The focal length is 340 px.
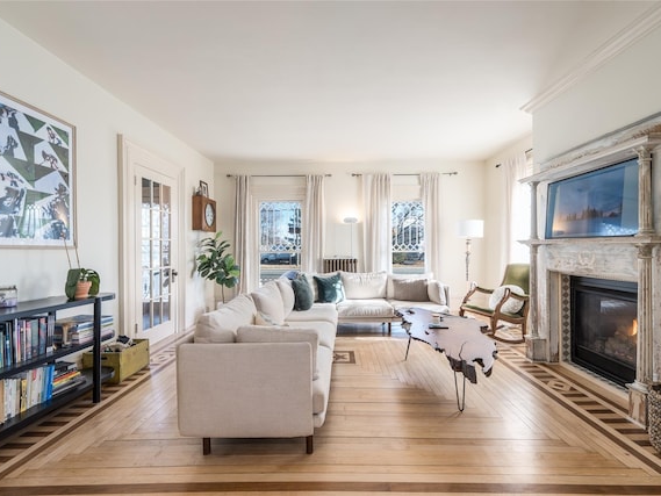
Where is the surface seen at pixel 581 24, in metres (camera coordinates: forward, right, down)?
(2.41, 1.78, -1.58)

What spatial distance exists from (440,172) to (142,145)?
15.9ft

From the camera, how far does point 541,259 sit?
364cm

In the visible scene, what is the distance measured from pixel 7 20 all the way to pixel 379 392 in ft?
12.7

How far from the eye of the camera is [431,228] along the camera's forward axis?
6288mm

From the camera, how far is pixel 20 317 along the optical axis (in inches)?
90.4

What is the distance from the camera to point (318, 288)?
5128 millimetres

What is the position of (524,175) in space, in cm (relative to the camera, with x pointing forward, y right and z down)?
(494, 282, -105)

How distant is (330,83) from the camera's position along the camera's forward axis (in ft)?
10.7

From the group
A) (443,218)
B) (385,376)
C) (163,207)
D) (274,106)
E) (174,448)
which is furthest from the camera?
(443,218)

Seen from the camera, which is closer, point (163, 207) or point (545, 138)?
point (545, 138)

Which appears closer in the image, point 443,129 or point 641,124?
point 641,124

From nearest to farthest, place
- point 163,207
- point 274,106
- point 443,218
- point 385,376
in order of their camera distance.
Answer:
point 385,376
point 274,106
point 163,207
point 443,218

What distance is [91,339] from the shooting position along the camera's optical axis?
109 inches

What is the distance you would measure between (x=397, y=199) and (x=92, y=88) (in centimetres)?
473

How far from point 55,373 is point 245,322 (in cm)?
145

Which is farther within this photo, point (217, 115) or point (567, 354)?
point (217, 115)

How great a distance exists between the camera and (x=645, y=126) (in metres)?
2.40

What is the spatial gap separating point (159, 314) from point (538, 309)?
4572 mm

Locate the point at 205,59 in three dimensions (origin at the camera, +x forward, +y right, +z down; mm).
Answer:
(2882, -1045, -1570)

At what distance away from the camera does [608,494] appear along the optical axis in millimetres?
1688

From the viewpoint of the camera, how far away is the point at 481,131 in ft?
15.6

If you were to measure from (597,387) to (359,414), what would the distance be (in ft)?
7.01
